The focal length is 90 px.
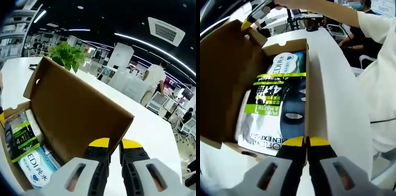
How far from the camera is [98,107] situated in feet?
0.469

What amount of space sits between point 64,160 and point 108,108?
0.586ft

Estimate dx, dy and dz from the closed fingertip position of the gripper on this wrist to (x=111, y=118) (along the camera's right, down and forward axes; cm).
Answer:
(-1.1, -2.7, 0.5)

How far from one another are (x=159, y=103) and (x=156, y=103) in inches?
3.69

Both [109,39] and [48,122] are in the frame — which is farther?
[109,39]

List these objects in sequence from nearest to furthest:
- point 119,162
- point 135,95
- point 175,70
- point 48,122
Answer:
1. point 48,122
2. point 119,162
3. point 135,95
4. point 175,70

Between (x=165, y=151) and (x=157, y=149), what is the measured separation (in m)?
0.080

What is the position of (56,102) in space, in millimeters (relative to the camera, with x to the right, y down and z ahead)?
(-102, 11, 192)

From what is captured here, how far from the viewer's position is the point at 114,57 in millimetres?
4668

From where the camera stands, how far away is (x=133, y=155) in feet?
0.206

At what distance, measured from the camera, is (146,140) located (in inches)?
15.37

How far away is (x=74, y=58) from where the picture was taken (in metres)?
0.620

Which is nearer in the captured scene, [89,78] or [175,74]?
[89,78]

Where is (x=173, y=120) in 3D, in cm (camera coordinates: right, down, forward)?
(311.1, 96.3, 244.8)

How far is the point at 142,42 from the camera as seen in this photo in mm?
2765

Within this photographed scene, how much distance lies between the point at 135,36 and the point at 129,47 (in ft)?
5.915

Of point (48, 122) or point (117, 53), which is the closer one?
point (48, 122)

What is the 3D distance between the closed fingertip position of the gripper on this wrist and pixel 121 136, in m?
0.009

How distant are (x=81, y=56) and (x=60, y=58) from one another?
17.5cm

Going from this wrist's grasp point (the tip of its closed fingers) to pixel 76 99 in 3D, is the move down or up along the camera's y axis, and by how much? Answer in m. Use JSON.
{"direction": "up", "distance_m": 0.056}

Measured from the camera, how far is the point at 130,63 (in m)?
4.923

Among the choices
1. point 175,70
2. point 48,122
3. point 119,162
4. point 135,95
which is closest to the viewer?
point 48,122

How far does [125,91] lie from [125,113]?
0.941 metres

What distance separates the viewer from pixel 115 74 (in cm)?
106.8

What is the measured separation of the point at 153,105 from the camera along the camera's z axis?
2.022 meters

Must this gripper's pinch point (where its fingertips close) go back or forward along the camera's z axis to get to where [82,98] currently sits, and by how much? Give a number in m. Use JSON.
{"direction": "forward", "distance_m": 0.036}

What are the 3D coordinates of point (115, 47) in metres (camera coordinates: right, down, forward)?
(0.949, -3.032, 4.424)
